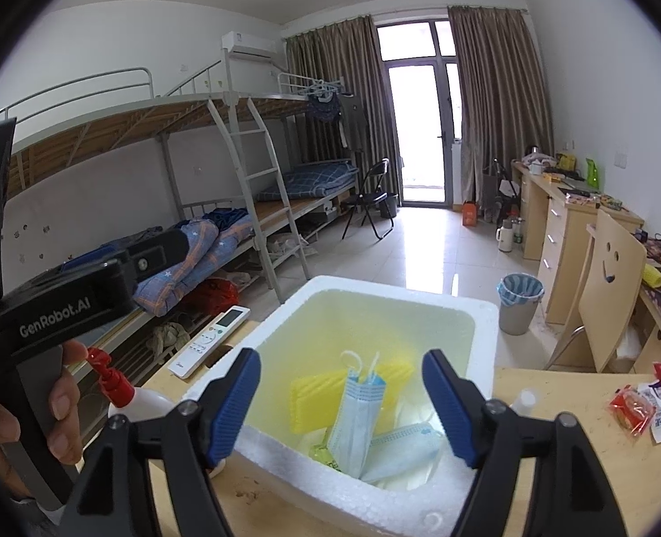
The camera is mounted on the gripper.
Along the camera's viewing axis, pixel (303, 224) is 2.98 m out.
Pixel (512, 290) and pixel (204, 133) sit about 2.99 m from each other.
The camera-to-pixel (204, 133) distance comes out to 2.37 m.
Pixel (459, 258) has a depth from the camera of 2.10 m.
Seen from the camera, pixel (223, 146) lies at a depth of 2.63 m.
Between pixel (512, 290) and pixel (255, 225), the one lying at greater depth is pixel (255, 225).
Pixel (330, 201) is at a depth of 3.07 m.
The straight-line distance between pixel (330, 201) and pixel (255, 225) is 1.55 m.
